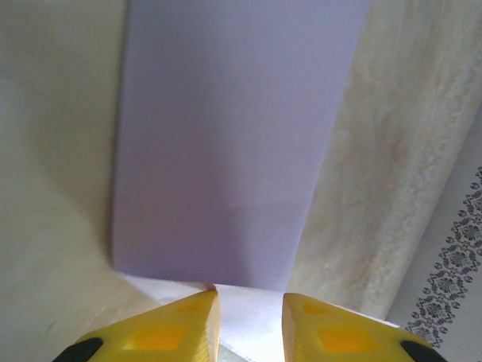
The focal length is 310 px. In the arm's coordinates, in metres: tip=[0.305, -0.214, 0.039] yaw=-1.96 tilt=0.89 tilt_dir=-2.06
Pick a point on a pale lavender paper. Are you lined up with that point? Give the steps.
Pale lavender paper: pixel (233, 85)
Where the gripper would land if it went straight down: (194, 269)
Offset right in the picture: about 0.020 m
Offset up in the picture: about 0.059 m
Picture right, in the arm's axes = (cos(yaw), sin(yaw)) = (cos(-1.96), sin(-1.96)) = (-0.379, -0.925)
Picture up, in the arm's axes = (-sin(yaw), cos(yaw)) = (0.925, -0.379)
Move = offset right * picture right + offset up * picture up = 0.020 * (-0.379, -0.925) + 0.059 * (0.925, -0.379) = (0.047, -0.041) m
Goal = tip + move = (0.305, -0.214) + (0.047, -0.041) = (0.352, -0.255) m
Distance to move = sqrt(0.047^2 + (-0.041)^2) = 0.062 m
Lined up (within 0.02 m)? 0.062 >= 0.02, so no
